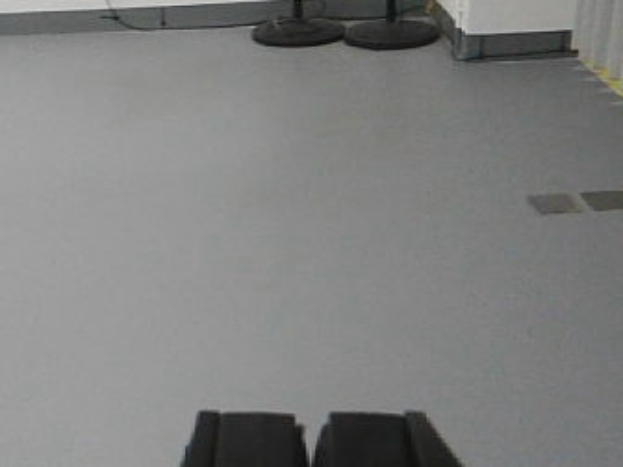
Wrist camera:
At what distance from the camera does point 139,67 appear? ~139.7 in
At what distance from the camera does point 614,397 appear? ~62.8 in
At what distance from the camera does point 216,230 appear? ~88.8 in
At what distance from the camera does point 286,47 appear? ~147.4 in
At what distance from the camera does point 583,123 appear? ~110.7 in
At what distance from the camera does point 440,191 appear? ~94.5 in
